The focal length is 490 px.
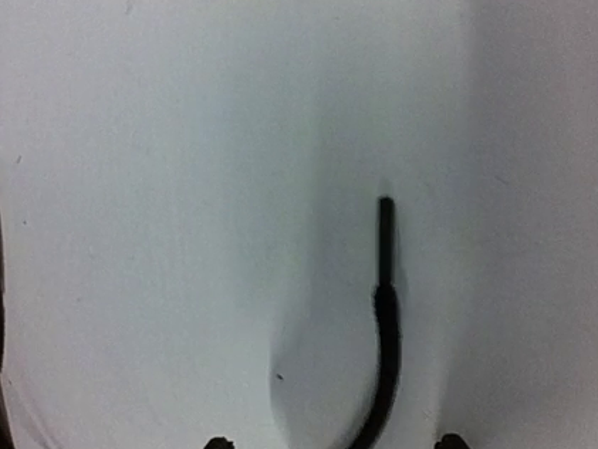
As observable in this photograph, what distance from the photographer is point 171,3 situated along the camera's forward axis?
124 mm

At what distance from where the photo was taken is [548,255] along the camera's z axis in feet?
0.269

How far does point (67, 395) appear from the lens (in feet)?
0.542

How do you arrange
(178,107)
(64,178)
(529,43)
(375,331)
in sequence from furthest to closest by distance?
1. (64,178)
2. (178,107)
3. (375,331)
4. (529,43)

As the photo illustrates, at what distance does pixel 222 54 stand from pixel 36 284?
0.117 meters

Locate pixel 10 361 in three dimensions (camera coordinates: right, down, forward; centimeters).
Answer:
(-13.0, 6.2, 18.9)

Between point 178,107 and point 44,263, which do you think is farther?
point 44,263

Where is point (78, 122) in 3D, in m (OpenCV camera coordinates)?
(-0.072, -0.032, 0.147)

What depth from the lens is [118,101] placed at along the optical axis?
136mm

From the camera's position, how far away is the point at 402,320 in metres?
0.098

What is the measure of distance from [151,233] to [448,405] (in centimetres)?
8.9

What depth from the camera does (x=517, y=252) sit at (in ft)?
0.279

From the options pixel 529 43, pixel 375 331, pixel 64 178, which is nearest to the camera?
pixel 529 43

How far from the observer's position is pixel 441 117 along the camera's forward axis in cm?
9.0

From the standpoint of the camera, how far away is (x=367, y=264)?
0.331 ft

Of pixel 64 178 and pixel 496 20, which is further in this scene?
pixel 64 178

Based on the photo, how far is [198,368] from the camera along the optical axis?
12.8 cm

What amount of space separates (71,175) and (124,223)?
3.1cm

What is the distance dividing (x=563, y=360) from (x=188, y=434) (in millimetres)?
104

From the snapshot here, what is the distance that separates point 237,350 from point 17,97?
136 mm

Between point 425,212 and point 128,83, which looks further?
point 128,83

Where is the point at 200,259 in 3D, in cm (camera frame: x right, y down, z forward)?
(-2.5, 0.9, 12.3)
